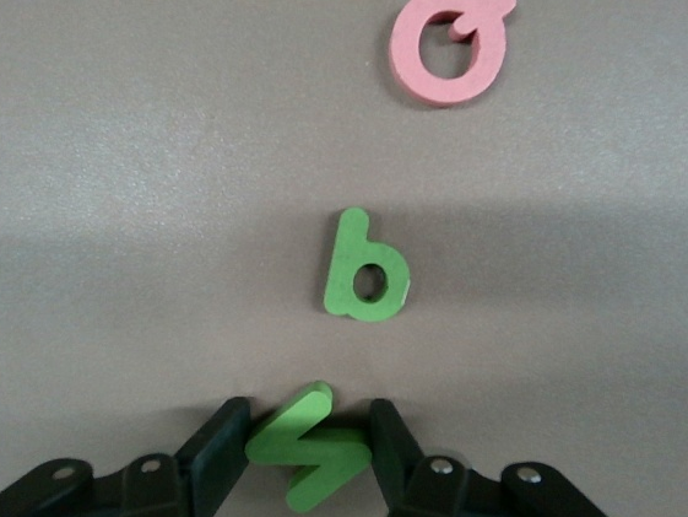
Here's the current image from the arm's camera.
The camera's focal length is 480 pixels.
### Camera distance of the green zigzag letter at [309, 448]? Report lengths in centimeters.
14.5 centimeters.

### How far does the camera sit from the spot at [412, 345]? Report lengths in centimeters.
15.2 centimeters.

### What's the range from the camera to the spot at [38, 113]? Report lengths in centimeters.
14.6 centimeters.

